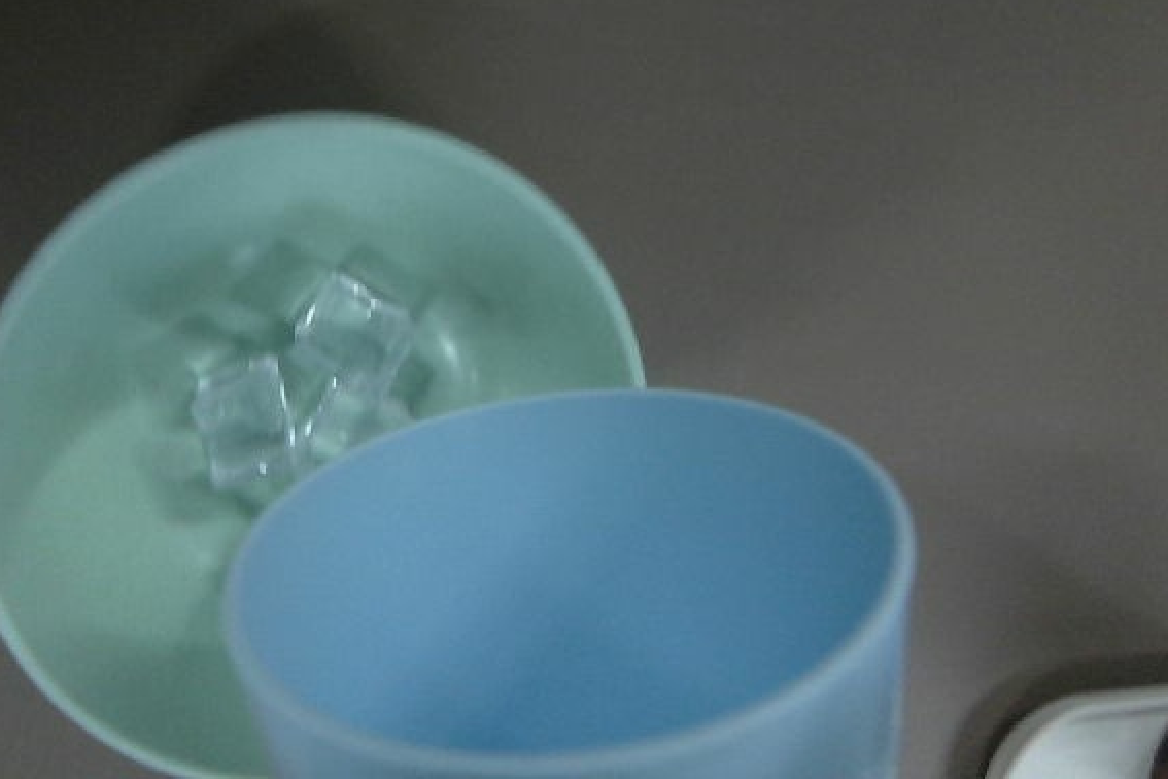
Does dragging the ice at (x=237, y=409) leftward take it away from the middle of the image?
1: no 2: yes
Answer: 2
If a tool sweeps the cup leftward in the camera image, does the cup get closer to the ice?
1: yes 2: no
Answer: 1
